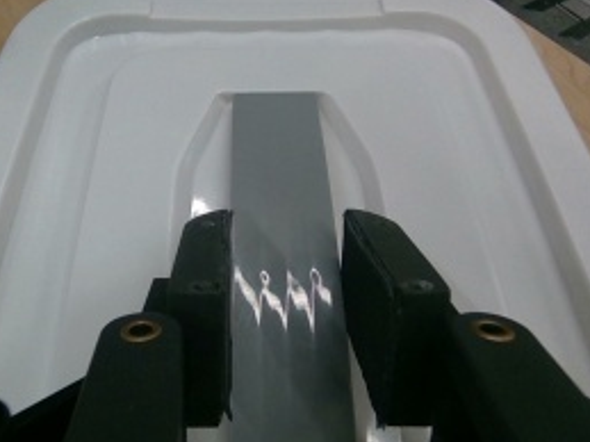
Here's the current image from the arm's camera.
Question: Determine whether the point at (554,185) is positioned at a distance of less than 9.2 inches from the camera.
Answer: Yes

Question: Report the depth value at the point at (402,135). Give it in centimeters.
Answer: I'd say 14.2 centimeters.

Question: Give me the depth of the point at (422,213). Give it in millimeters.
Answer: About 125 millimeters.

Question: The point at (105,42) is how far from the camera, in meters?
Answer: It's about 0.160 meters away.

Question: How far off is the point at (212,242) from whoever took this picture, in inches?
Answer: Around 3.2 inches.

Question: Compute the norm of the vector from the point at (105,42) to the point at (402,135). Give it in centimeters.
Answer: Around 10.1 centimeters, point to point.

